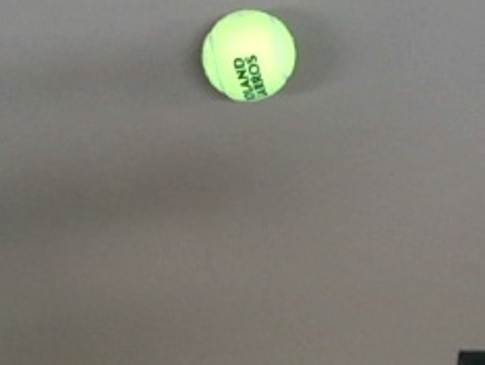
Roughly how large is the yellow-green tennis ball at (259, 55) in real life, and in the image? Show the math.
Actual span ≈ 6.8 cm
Edges: (202, 55), (295, 55)
Span in pixels = 295 - 202 = 93 px
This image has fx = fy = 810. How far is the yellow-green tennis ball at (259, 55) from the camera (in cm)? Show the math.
Depth = focal length · actual span / span in pixels = 810 · 6.8 / 93 = 59.2 cm
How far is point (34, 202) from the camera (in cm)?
66.0
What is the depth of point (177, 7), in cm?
62.7
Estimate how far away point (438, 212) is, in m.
0.655
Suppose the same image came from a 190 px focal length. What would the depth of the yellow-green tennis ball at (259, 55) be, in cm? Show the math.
Depth = focal length · actual span / span in pixels = 190 · 6.8 / 93 = 13.9 cm
